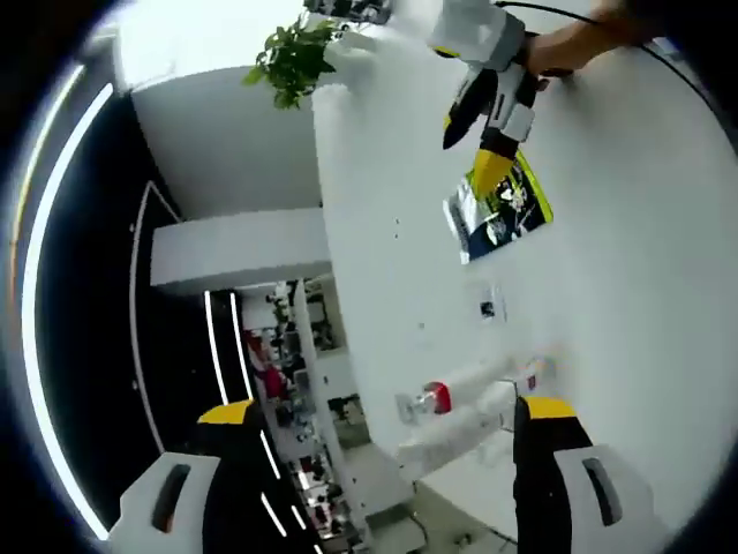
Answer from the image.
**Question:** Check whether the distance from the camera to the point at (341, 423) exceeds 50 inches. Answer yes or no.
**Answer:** Yes.

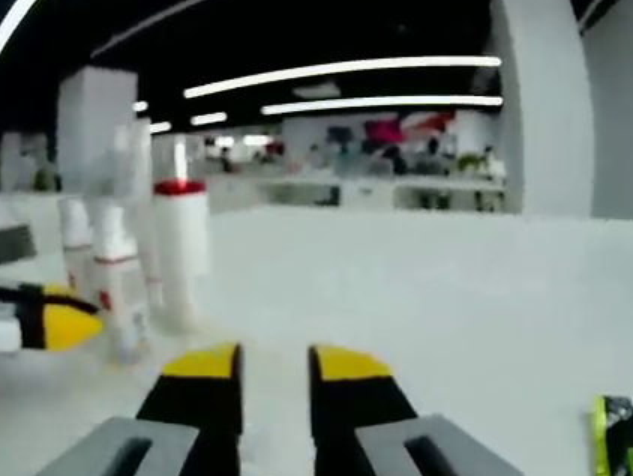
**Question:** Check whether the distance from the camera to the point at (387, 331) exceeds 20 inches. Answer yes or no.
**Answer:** No.

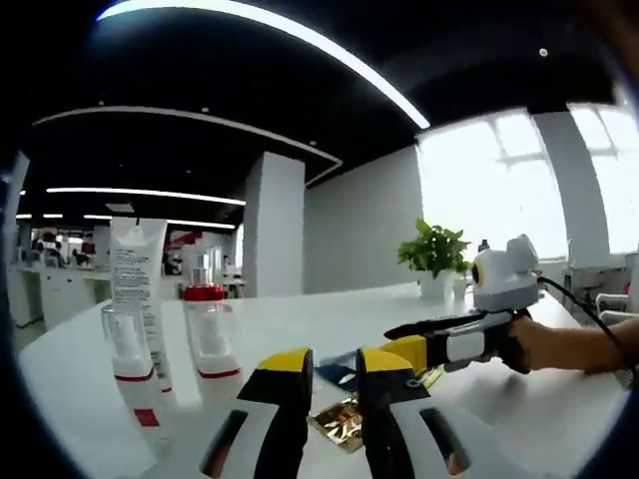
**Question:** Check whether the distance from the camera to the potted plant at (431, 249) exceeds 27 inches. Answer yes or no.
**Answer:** Yes.

